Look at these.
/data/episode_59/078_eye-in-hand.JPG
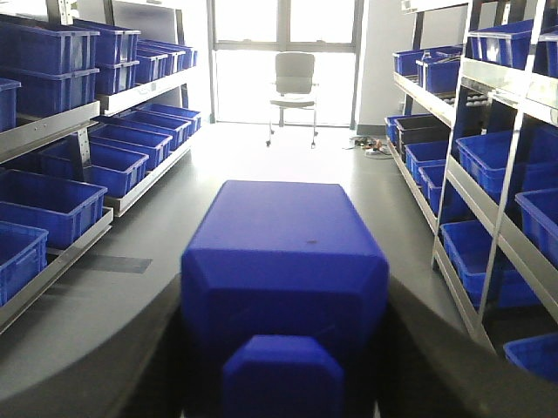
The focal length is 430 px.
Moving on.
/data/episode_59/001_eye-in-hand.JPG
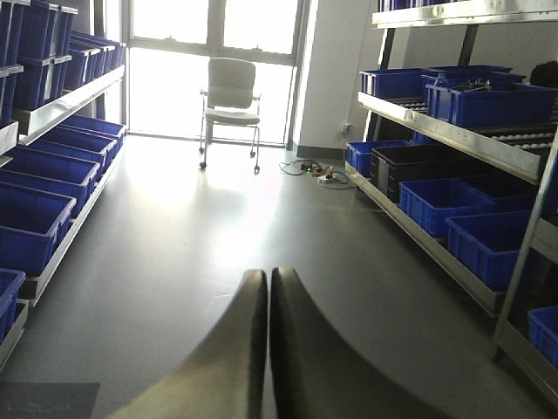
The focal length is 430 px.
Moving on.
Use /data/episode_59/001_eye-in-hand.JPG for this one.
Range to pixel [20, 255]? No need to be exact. Estimated at 1.4 meters.
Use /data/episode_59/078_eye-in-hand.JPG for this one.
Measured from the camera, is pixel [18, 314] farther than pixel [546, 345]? Yep.
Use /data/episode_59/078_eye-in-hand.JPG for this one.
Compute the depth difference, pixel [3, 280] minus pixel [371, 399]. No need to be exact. Close to 1.3 meters.
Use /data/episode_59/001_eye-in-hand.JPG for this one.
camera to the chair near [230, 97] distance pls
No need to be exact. Approximately 3.9 meters.
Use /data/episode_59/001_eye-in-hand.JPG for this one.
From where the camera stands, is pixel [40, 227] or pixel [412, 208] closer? Should be pixel [40, 227].
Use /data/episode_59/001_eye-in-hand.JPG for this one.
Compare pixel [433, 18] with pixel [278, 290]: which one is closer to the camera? Pixel [278, 290] is nearer the lens.
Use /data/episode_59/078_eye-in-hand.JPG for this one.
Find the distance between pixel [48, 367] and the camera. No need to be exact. 1.5 meters.
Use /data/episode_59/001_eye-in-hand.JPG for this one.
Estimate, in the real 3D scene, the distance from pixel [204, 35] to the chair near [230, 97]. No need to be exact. Looks like 0.8 meters.
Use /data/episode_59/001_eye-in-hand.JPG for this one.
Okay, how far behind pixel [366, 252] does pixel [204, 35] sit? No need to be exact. Pixel [204, 35] sits 1.9 meters further back.
